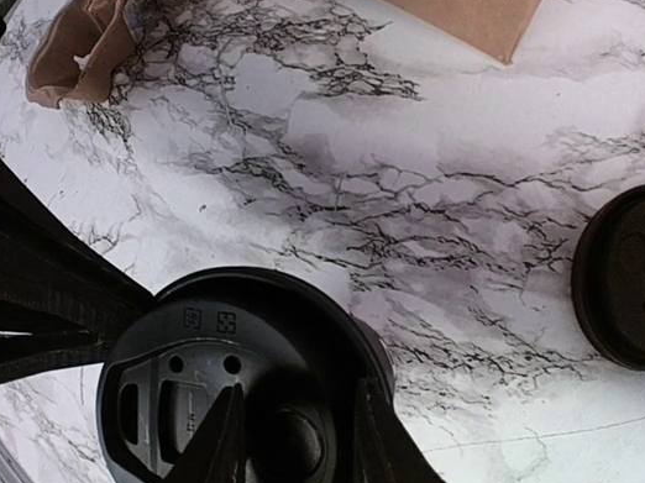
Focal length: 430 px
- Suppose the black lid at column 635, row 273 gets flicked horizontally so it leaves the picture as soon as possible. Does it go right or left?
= right
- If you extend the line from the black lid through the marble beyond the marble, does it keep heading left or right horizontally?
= left
